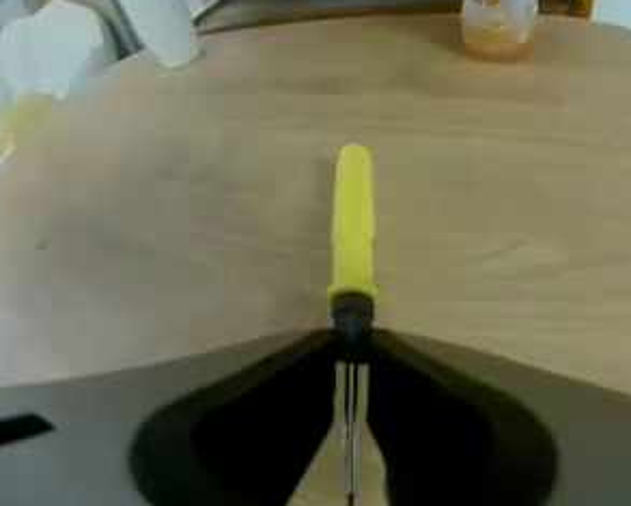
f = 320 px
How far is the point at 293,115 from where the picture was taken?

~257 millimetres.

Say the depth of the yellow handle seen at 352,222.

~132 millimetres.

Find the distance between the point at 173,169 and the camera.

~269 millimetres.

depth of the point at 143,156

~296 millimetres.

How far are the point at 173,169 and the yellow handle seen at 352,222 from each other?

~203 millimetres.

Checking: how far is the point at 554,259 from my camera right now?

~137 millimetres.

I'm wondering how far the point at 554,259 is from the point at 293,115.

~218 millimetres.

